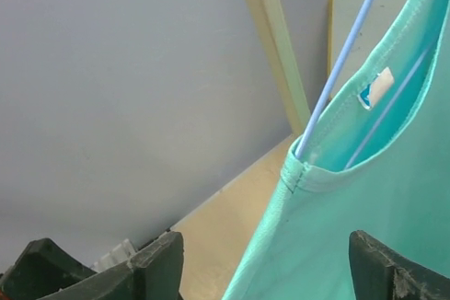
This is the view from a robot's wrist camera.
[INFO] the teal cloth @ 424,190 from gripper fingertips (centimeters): 34.1
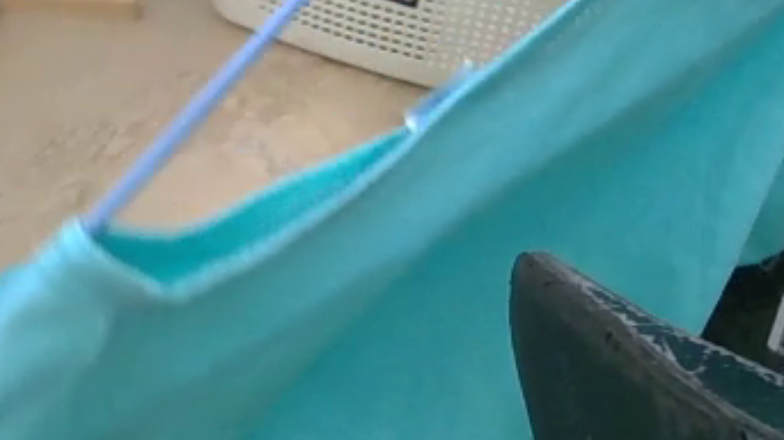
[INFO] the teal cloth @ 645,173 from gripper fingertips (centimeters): 23.8
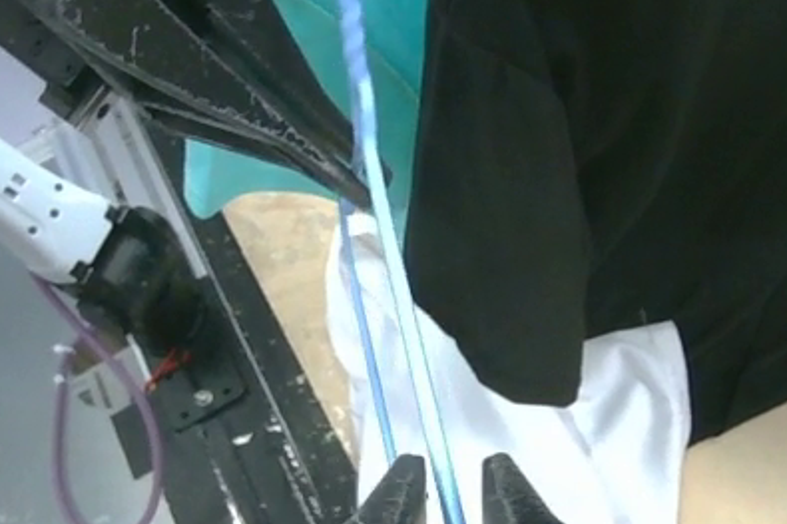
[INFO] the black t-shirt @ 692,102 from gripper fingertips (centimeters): 30.9
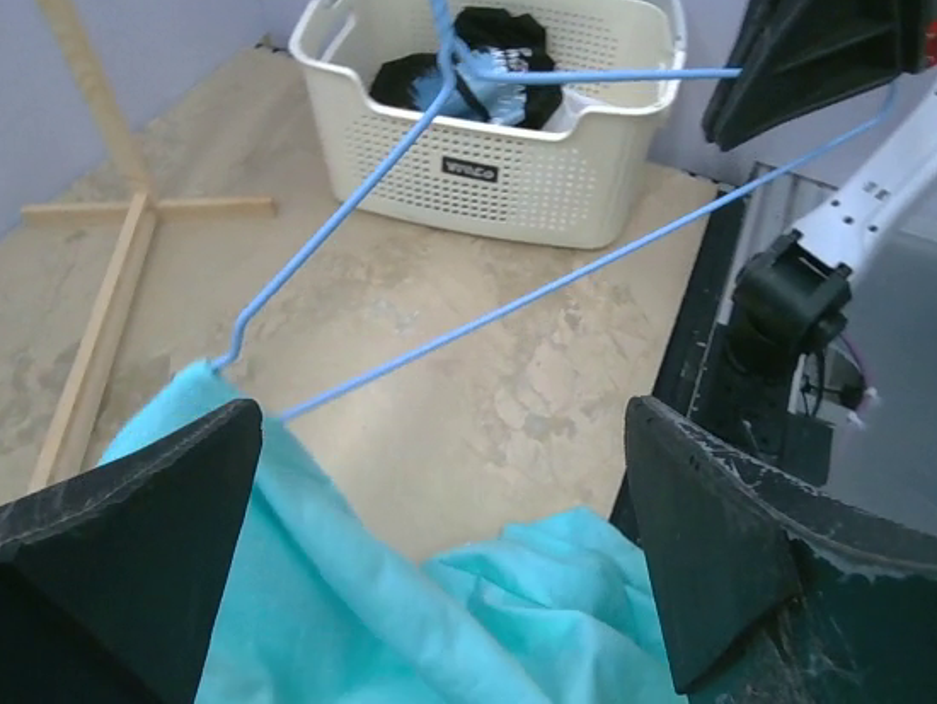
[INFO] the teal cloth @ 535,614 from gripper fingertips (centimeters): 32.9
